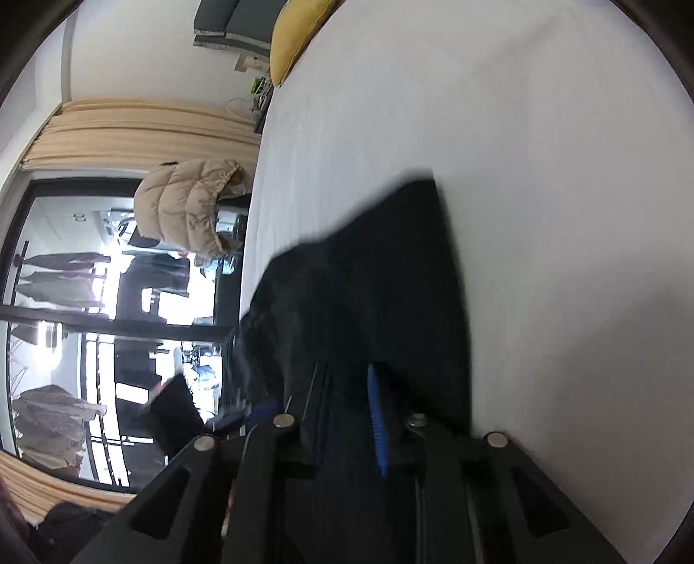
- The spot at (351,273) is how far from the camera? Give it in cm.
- 15.8 centimetres.
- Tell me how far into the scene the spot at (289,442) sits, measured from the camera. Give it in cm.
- 7.5 centimetres.
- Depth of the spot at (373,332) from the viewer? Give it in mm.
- 138 millimetres.
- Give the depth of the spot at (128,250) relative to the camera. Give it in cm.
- 206.0 centimetres.
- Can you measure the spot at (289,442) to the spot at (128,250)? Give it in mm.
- 3064 millimetres.
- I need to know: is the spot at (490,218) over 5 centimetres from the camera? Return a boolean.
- True
